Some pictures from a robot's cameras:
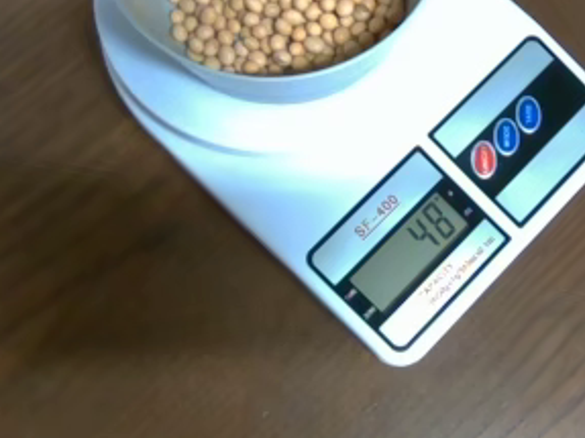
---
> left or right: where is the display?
Right.
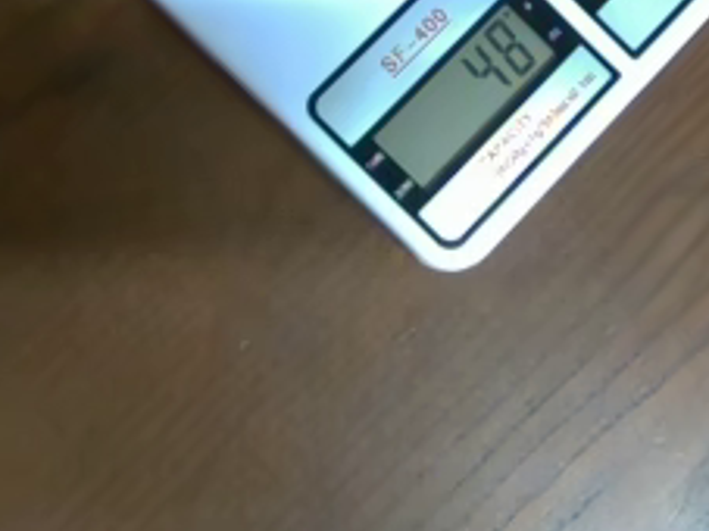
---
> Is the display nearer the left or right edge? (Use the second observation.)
Right.
